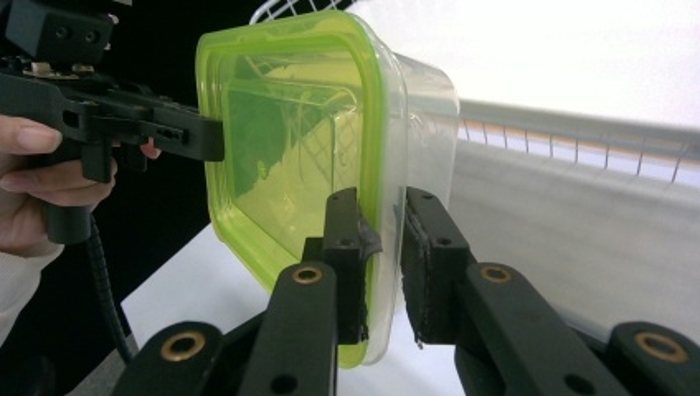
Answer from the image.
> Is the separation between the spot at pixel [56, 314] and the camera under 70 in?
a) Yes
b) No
a
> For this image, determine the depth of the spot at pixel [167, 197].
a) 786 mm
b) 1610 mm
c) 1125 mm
c
